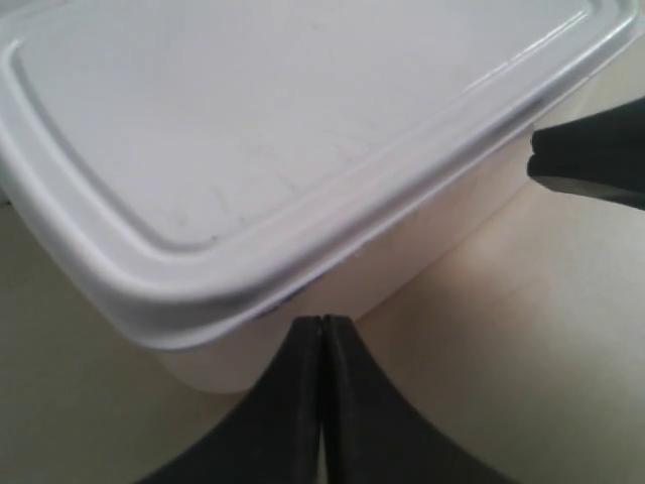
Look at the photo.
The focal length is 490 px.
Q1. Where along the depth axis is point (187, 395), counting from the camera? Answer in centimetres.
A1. 14.8 cm, roughly.

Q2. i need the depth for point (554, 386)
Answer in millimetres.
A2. That's 148 mm.

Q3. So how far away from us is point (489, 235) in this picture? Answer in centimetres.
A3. It's 18.4 cm away.

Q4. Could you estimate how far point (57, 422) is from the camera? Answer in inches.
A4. It's 5.6 in away.

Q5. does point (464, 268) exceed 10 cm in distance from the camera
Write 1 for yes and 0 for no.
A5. 1

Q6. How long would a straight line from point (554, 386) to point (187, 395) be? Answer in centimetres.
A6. Best guess: 10.9 cm.

